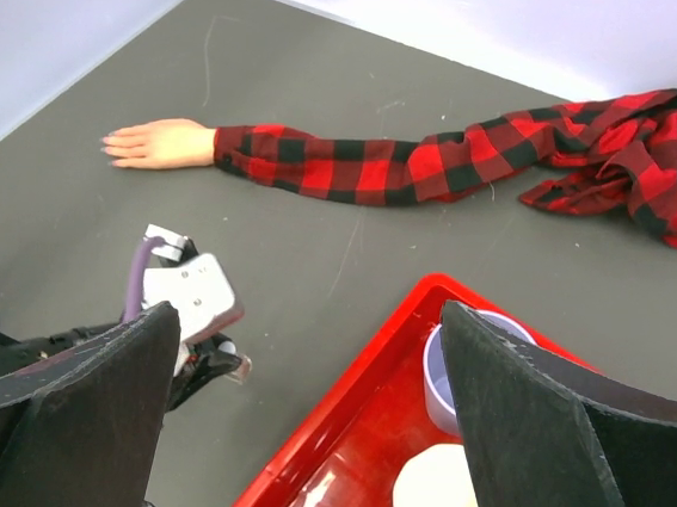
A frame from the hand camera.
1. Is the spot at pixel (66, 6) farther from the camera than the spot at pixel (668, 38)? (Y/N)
Y.
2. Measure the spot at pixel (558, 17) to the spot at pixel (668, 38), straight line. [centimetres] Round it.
13
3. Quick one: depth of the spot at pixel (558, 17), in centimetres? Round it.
62
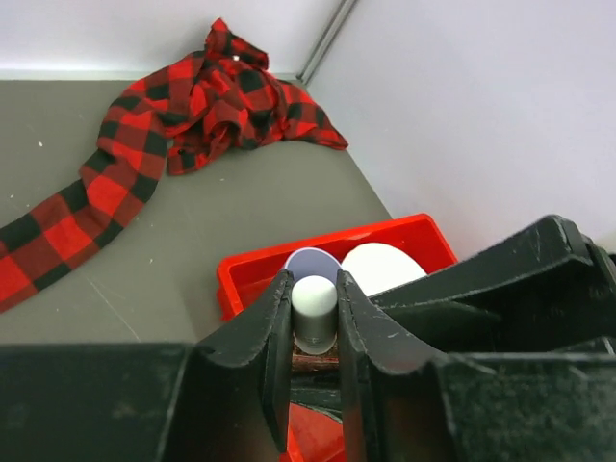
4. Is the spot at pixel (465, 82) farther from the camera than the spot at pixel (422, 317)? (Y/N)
Y.
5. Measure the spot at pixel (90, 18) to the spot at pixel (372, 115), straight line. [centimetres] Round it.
52
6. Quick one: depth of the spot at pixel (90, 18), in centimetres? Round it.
55
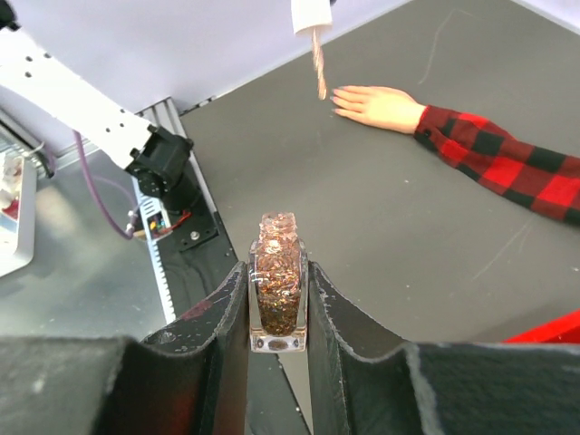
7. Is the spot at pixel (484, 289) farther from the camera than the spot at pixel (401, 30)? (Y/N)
N.
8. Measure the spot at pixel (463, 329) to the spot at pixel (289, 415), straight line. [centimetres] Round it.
23
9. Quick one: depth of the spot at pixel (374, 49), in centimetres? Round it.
72
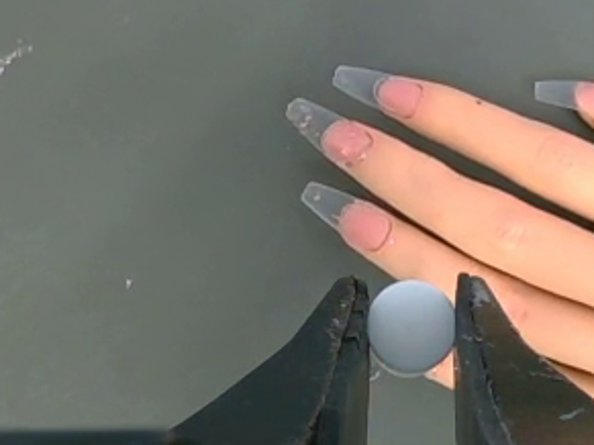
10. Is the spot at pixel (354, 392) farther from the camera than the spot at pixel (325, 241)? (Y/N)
N.
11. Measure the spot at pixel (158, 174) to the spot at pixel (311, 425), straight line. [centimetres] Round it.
12
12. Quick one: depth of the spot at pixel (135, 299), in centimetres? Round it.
20
